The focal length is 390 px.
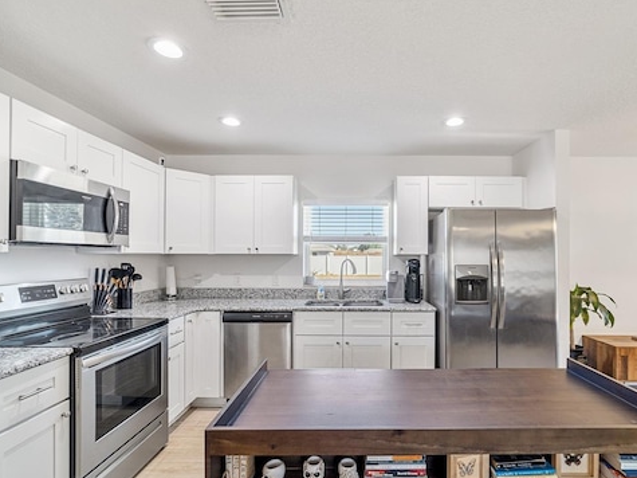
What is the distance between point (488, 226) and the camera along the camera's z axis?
321 cm

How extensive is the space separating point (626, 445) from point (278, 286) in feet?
11.5

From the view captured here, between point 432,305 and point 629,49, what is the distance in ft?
7.96

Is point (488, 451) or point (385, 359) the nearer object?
point (488, 451)

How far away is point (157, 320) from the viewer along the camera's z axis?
2.78 metres

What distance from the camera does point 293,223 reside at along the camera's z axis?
13.1ft

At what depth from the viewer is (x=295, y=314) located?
11.6ft

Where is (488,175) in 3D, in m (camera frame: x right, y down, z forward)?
(1.88, -0.70, 4.16)

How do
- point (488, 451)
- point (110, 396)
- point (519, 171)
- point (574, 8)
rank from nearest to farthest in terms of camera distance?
point (488, 451), point (574, 8), point (110, 396), point (519, 171)

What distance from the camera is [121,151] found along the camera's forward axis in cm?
312

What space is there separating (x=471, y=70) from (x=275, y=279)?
9.26ft

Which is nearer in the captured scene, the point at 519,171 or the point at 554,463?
the point at 554,463

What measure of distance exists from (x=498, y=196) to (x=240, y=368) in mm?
2982

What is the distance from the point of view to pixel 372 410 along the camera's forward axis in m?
1.30

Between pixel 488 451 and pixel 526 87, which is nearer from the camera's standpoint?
pixel 488 451

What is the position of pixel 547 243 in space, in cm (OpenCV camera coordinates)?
(195, 4, 313)

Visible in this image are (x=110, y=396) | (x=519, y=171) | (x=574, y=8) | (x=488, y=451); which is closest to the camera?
(x=488, y=451)

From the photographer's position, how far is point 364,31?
195cm

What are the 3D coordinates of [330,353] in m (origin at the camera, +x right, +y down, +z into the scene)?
(0.12, 1.04, 3.49)

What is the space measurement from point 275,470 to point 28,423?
1202mm

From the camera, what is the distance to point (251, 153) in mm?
4330

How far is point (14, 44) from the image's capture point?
227 centimetres

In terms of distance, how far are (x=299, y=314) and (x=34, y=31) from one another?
8.30 ft
